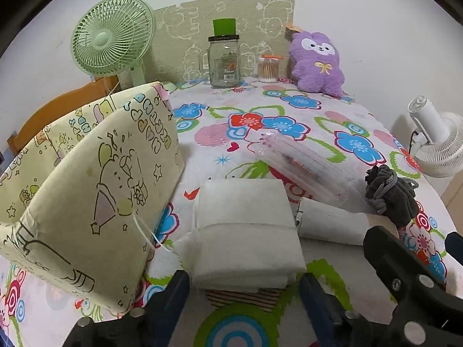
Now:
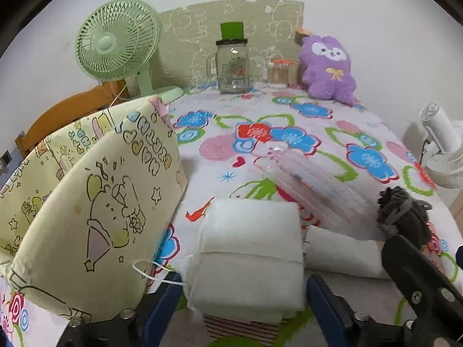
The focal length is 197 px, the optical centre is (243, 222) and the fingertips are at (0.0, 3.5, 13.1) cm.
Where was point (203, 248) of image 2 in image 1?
[202, 222]
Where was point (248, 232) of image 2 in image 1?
[245, 204]
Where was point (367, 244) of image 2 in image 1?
[358, 216]
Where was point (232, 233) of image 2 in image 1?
[230, 206]
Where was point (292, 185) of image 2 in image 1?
[284, 165]
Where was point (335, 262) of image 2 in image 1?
[329, 232]
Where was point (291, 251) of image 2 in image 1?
[286, 218]
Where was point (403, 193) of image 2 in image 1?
[389, 170]
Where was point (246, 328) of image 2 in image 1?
[246, 294]
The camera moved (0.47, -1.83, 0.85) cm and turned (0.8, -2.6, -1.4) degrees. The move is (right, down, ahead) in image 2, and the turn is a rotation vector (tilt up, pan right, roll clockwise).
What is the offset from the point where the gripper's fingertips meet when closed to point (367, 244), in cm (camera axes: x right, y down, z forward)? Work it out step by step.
In image 1: (358, 216)
Lens distortion: too large to triangulate
Depth ~ 13.0 cm
Right of the camera ~ 9.6 cm
Down from the camera ~ 1.7 cm
From the fingertips = (right, down, depth) - fingertips = (9.6, 1.7, 13.0) - (0.0, 3.5, 13.1) = (9.6, -1.8, -0.1) cm
Between the fingers? no
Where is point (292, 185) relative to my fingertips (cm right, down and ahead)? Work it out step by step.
In image 1: (284, 165)
Lens distortion: too large to triangulate
Depth ~ 17.4 cm
Right of the camera ~ 4.5 cm
Down from the camera ~ -3.4 cm
From the fingertips = (right, down, depth) - fingertips = (4.5, -3.4, 17.4) - (0.0, 3.5, 13.1) = (4.5, -6.9, 4.3) cm
Between the fingers? no
